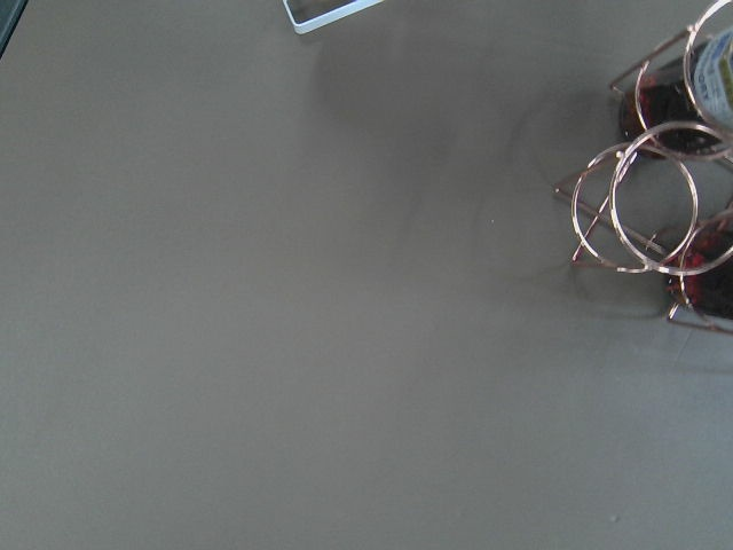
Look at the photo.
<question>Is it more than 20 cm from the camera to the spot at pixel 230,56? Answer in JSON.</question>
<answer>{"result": true}</answer>
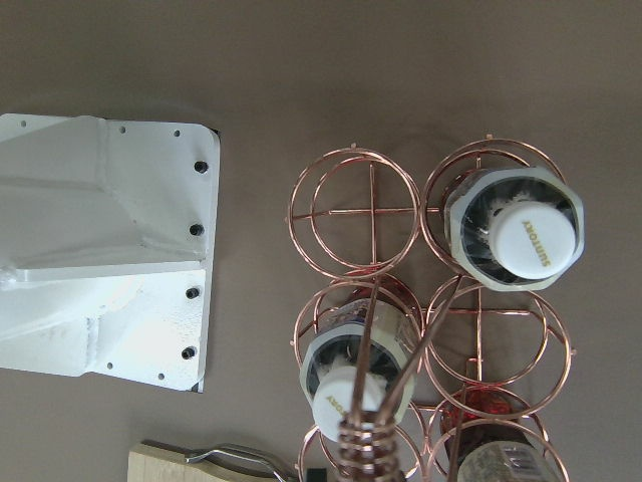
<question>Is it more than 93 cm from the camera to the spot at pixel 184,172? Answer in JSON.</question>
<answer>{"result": false}</answer>
